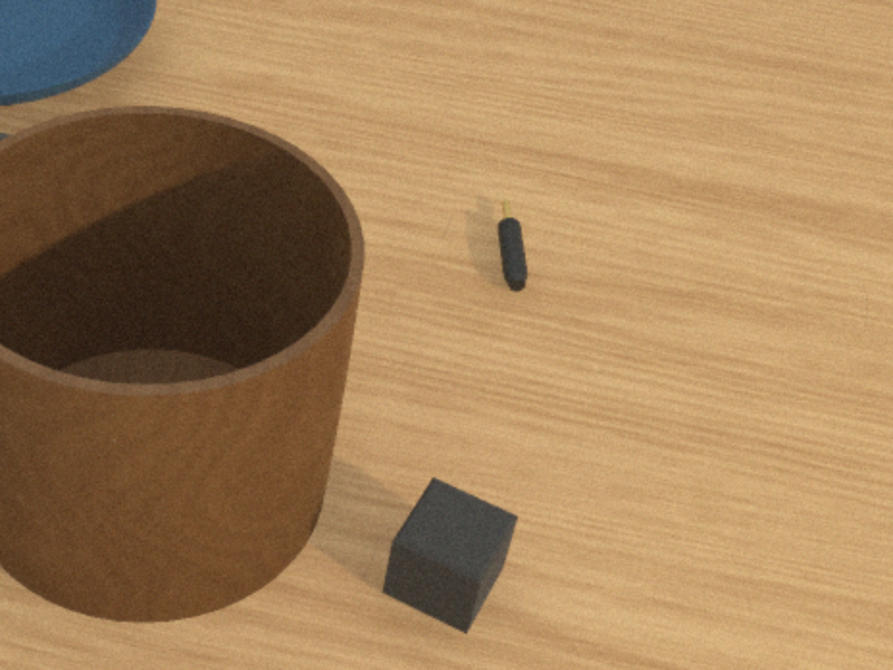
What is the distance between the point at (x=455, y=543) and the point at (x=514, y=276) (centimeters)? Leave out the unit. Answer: 17.1
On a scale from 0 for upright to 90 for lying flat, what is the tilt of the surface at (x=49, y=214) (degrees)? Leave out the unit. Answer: 1
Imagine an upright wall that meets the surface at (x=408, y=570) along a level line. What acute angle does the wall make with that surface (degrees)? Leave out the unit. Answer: 0
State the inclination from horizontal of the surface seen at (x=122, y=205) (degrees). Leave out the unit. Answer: 89
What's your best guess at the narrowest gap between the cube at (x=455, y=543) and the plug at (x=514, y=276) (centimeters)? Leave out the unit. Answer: 14.0
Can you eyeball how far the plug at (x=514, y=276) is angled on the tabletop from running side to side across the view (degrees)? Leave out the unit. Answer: 87
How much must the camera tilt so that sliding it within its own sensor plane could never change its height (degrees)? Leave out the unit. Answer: 46
